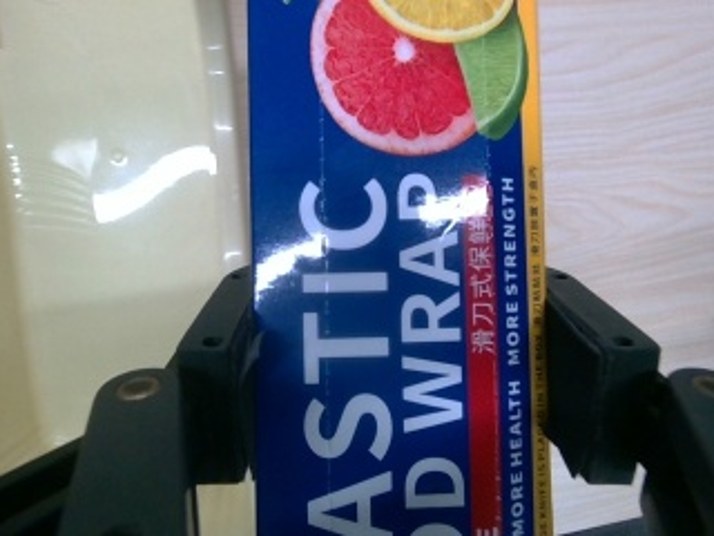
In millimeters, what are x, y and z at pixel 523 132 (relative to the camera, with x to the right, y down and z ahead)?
(30, -24, 87)

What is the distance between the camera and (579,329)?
80 mm

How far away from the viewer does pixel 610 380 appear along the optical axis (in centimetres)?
7.3

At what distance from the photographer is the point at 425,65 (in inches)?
3.36

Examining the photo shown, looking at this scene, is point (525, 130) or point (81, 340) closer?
point (525, 130)

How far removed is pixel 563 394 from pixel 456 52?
62 millimetres

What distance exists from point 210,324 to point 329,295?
20mm

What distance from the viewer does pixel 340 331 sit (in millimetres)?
82

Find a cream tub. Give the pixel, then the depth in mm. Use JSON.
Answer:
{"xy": [41, 278], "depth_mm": 305}

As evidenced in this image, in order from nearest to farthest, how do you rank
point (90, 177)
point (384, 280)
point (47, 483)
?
point (47, 483), point (384, 280), point (90, 177)

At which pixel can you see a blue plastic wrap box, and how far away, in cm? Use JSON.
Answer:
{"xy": [391, 336], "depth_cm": 8.3}

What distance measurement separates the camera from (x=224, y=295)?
0.087 metres

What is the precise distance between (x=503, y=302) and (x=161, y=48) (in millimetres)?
308

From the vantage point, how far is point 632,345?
0.242 ft

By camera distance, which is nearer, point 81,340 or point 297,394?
point 297,394

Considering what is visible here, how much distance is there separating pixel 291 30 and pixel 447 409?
71 millimetres

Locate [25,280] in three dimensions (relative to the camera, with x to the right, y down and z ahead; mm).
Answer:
(-211, 8, 302)

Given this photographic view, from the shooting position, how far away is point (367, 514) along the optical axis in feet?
0.267

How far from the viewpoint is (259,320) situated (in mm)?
82
